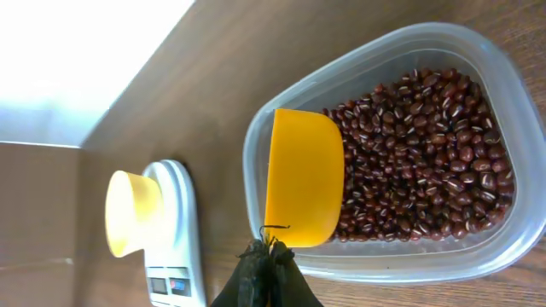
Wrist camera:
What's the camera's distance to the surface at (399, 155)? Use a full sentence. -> From the lens, the surface at (399, 155) is about 16.6cm away.
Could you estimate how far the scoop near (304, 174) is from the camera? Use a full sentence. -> The depth of the scoop near (304, 174) is 10.9cm.
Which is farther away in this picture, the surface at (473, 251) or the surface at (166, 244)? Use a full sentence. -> Looking at the surface at (473, 251) and the surface at (166, 244), the one further back is the surface at (166, 244).
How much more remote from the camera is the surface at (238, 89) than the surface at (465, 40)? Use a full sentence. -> With the surface at (465, 40) set to zero depth, the surface at (238, 89) sits at 24.1cm.
